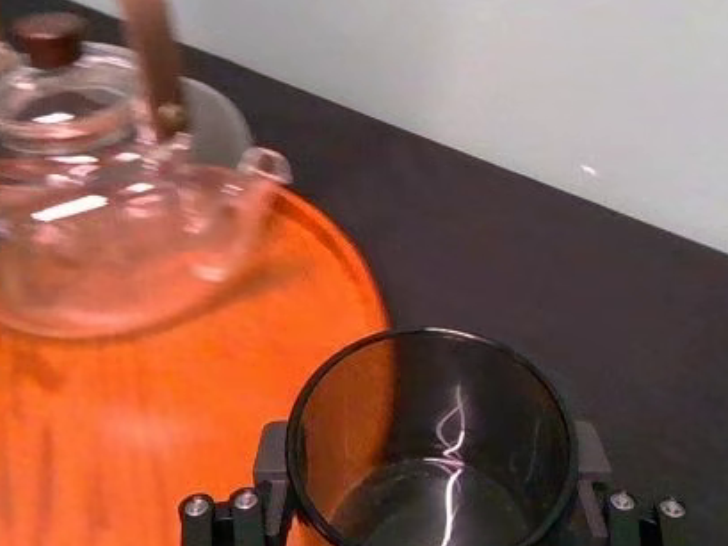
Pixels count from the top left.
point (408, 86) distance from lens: 45.3 centimetres.
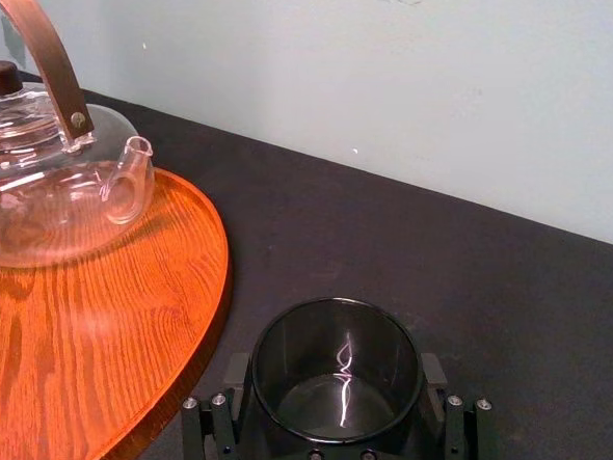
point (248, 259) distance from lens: 29.1 centimetres.
